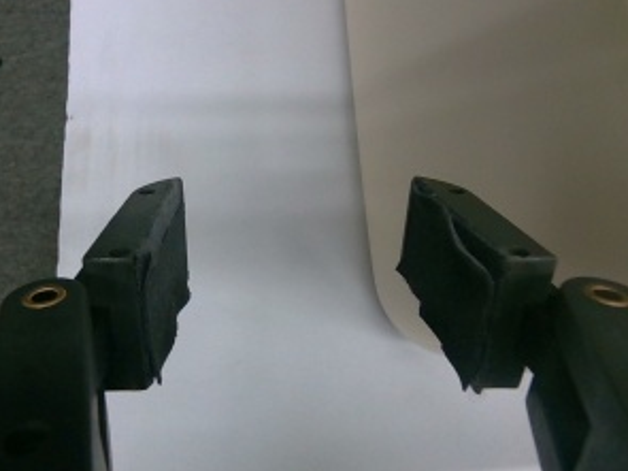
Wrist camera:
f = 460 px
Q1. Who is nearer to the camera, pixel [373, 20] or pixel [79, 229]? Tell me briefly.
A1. Pixel [79, 229], it seems.

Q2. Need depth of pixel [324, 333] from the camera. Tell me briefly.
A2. Depth: 20 centimetres.

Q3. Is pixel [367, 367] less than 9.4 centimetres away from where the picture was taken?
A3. No

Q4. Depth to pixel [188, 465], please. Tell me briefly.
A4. Roughly 18 centimetres from the viewpoint.

